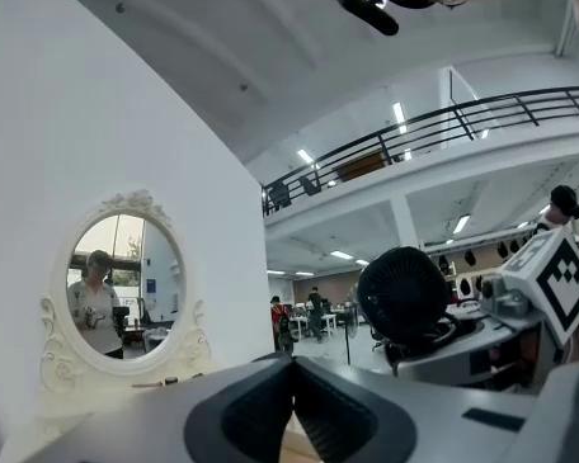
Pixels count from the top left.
The offset in depth of the spot at pixel (x=372, y=114) relative to the spot at pixel (x=385, y=206) is 1.31 m.
Looking through the camera, the spot at pixel (x=339, y=118) is about 4.11 m away.
The distance from the camera to the spot at pixel (x=325, y=151) comes out to 4.95 m.
The spot at pixel (x=232, y=240) sits 1.04 m from the camera.
